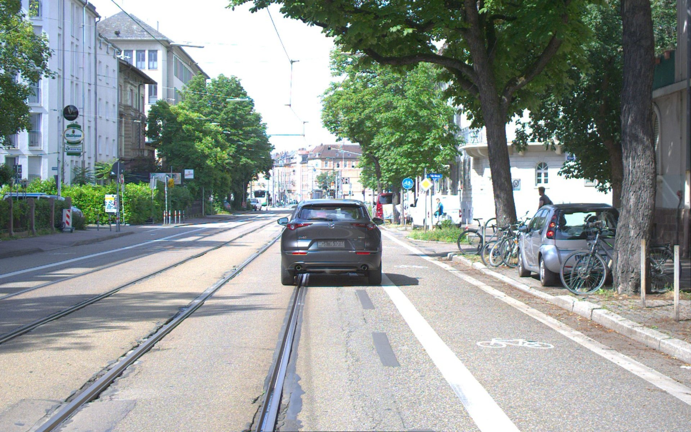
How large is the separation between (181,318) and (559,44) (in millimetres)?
16655

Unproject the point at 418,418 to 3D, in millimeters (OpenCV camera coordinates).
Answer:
(530, 1460, 8759)

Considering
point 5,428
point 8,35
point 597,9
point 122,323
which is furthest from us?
point 8,35

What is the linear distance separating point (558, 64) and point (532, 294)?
953 cm

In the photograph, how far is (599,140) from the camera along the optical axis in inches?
1799

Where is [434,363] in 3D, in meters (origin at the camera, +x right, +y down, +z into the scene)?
(0.87, 1.44, 11.75)

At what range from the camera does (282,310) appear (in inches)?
679

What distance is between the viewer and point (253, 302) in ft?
61.3

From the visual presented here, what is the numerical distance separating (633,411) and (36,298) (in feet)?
39.5

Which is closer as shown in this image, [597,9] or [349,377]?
[349,377]

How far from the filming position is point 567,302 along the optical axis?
18.3 m

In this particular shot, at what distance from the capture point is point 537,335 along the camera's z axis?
14.6 meters

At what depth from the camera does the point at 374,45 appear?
31.3m

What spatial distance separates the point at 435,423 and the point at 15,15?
30.9 meters

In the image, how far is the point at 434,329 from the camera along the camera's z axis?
14899 millimetres

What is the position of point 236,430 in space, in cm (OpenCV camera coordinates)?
(-72, 146, 829)

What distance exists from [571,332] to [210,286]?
28.0 feet

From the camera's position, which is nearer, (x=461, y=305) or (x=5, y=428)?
(x=5, y=428)

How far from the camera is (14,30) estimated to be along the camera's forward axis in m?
35.5

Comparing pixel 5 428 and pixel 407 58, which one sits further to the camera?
pixel 407 58

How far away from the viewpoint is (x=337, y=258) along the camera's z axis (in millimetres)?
20666

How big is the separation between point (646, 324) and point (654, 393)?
4.76 metres

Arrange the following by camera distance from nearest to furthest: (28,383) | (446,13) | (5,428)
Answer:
(5,428) → (28,383) → (446,13)
